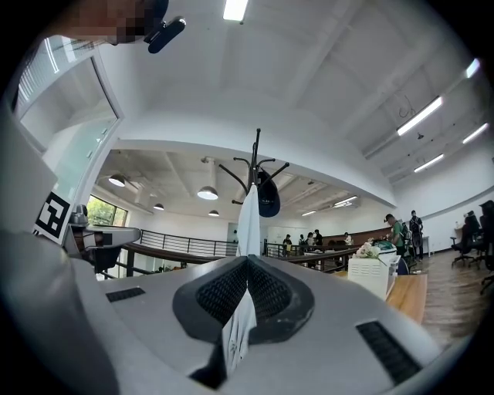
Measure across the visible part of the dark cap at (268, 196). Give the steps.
True span ≈ 25.4 cm
Edges: (266, 171), (270, 217)
Apparent span = sqrt((270 - 266)^2 + (217 - 171)^2) = 46 px
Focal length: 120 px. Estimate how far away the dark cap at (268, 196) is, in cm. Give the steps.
Distance from the camera = focal length * true span / apparent span = 120 * 25.4 / 46 = 66.3 cm
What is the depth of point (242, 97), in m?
1.754
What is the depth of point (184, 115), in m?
1.315
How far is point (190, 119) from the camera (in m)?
1.307
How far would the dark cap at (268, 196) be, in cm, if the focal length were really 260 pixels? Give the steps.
Distance from the camera = focal length * true span / apparent span = 260 * 25.4 / 46 = 143.6 cm
